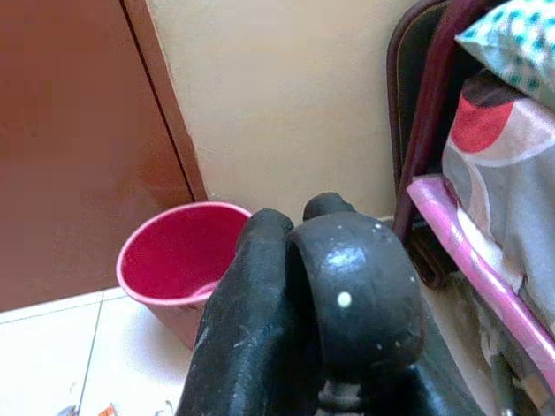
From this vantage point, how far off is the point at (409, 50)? 638 millimetres
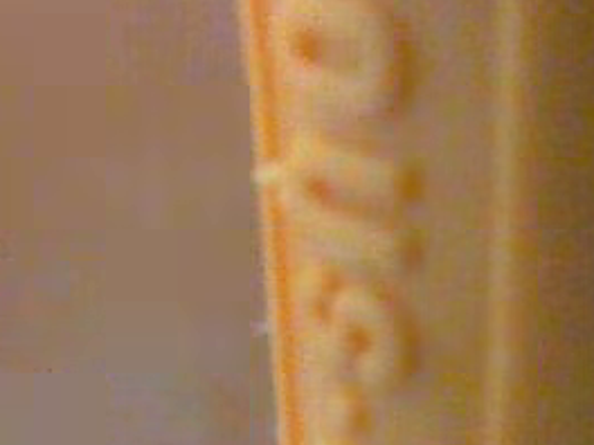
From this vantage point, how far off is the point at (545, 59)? 49 millimetres
